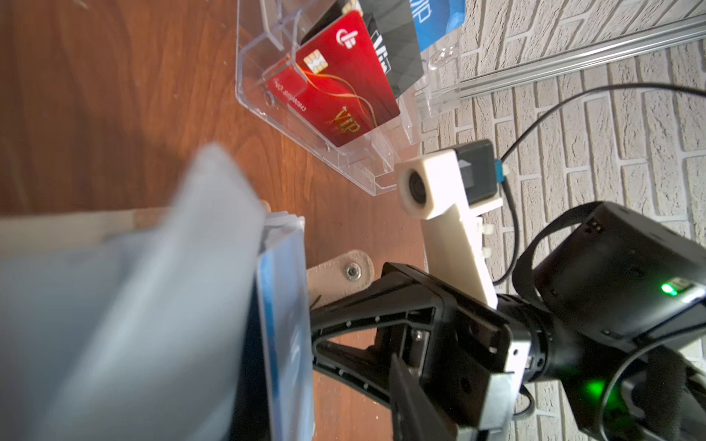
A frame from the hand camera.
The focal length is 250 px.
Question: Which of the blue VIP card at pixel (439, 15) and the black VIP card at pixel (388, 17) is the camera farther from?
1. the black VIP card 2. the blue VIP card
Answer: 2. the blue VIP card

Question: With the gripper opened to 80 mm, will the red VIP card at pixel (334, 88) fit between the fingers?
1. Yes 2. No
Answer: 1. Yes

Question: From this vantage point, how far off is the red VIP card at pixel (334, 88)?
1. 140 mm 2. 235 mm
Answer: 1. 140 mm

